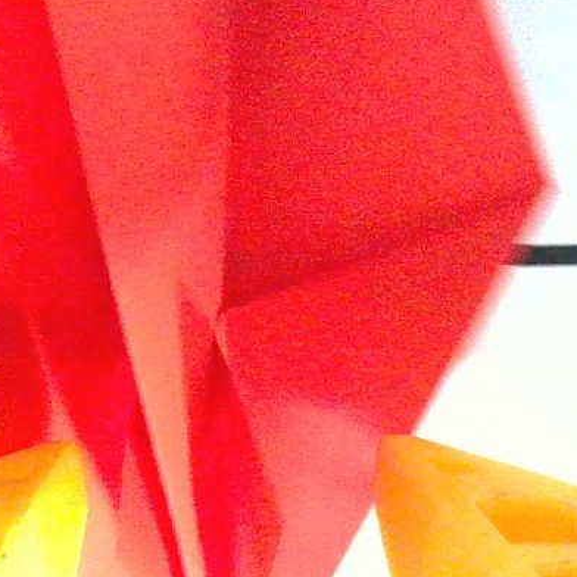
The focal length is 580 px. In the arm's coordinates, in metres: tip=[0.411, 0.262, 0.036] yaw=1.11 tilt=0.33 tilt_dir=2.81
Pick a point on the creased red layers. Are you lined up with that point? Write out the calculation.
Creased red layers: pixel (187, 193)
Where the gripper would land: (231, 425)
Gap right in the image: about -0.007 m
Gap up in the image: about 0.043 m
Image right, in the arm's axes = (cos(yaw), sin(yaw)) = (cos(1.11), sin(1.11)) = (0.445, 0.896)
Image up, in the arm's axes = (-sin(yaw), cos(yaw)) = (-0.896, 0.445)
Move = gap right * image right + gap up * image up = -0.007 * (0.445, 0.896) + 0.043 * (-0.896, 0.445) = (-0.042, 0.013) m
Target = tip + move = (0.411, 0.262) + (-0.042, 0.013) = (0.369, 0.275) m
Length of the move = sqrt((-0.042)^2 + 0.013^2) = 0.044 m
Lined up (within 0.02 m)? 0.044 >= 0.02, so no
